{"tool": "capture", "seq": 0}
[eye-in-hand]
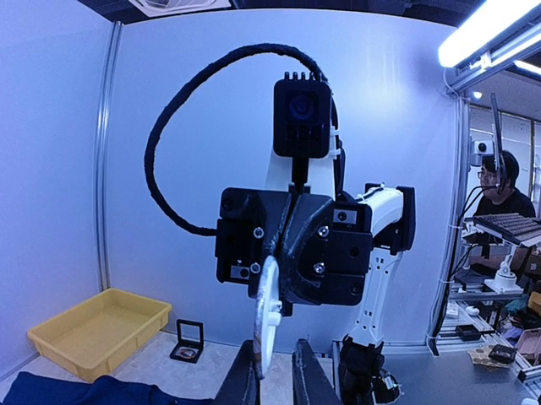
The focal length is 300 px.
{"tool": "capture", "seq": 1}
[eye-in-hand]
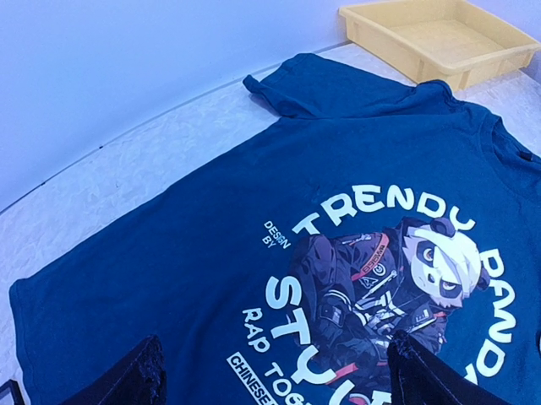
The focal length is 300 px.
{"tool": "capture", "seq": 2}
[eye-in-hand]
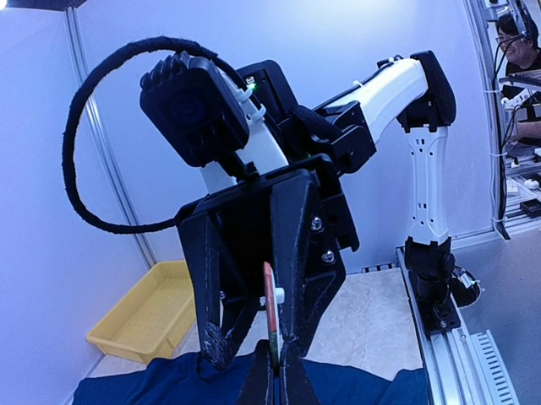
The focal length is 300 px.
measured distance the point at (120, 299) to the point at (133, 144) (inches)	17
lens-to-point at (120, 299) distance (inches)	29
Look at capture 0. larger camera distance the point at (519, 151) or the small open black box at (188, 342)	point at (519, 151)
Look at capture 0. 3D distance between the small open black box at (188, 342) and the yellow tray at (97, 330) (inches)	11
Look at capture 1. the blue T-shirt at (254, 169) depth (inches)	12
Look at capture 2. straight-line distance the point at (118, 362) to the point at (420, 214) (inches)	28
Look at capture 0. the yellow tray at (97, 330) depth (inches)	27
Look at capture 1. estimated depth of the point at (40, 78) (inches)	11
